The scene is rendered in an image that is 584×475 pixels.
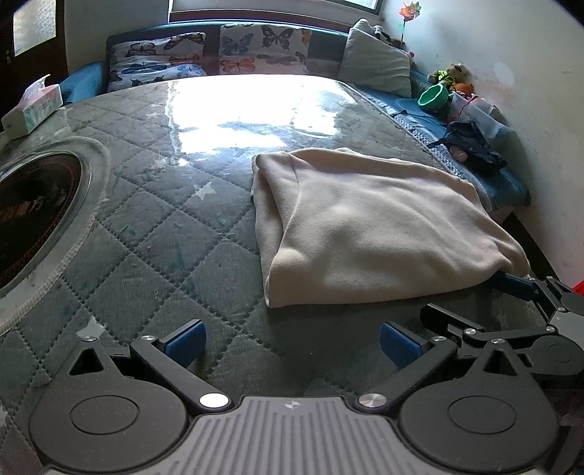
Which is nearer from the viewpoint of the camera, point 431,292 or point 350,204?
point 431,292

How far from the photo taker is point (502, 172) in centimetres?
114.6

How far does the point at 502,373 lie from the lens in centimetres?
6.8

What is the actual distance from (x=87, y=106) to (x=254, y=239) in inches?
17.88

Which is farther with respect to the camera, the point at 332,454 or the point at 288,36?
the point at 288,36

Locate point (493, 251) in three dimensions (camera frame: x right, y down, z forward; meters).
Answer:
(0.193, -0.006, 0.211)

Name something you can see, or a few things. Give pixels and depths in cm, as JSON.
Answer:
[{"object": "quilted table", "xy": [153, 219], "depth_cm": 20.2}]

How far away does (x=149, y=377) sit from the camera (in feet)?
0.249

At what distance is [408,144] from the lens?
374 millimetres

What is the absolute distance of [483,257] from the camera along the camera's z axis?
206 millimetres

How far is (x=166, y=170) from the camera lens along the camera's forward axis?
0.798 ft

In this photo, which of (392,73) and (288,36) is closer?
(288,36)

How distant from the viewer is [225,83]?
1.380ft

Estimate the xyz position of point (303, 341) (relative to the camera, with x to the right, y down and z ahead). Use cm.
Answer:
(0.7, 5.1, 16.2)

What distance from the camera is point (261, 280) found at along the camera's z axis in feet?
0.603

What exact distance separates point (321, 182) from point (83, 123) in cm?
39.1

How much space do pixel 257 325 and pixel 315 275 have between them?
0.047 meters

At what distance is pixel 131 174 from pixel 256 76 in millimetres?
384
